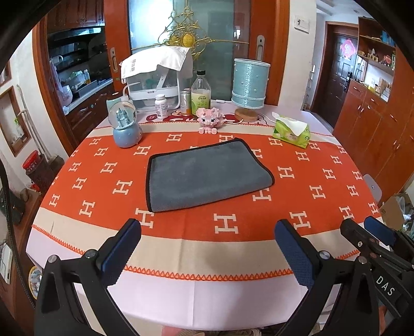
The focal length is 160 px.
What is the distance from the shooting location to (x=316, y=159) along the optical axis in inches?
17.81

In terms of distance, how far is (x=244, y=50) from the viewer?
0.59m

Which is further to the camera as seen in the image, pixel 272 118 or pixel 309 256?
pixel 272 118

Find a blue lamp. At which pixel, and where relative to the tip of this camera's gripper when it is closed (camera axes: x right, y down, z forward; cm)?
(249,85), offset (15.5, -35.2, 35.5)

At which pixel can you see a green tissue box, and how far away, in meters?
[291,131], 0.467 meters

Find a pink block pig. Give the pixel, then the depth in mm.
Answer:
[208, 121], 503 mm

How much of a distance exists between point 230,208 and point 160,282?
0.682 ft

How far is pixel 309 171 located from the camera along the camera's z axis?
41.1 centimetres

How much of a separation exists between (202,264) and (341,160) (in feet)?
2.01

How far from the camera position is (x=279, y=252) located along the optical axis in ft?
0.86

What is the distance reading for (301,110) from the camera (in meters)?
0.76

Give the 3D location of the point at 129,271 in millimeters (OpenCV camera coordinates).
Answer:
(-143, 182, 234)

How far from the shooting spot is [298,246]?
0.07 metres

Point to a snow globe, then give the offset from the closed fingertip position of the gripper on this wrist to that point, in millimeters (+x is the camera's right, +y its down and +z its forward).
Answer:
[125, 127], offset (-253, -186, 310)

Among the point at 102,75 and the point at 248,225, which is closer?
the point at 248,225

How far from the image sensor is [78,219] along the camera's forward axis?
0.976 ft

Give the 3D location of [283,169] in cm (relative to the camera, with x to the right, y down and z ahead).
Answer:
(22.3, -1.7, 41.9)

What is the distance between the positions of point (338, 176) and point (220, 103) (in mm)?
615

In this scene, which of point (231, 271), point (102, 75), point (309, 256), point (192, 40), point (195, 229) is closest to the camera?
point (309, 256)

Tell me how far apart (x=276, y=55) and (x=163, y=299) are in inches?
38.37

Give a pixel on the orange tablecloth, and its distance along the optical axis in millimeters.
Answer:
(297,196), 353 millimeters

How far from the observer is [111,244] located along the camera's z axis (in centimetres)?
7.6
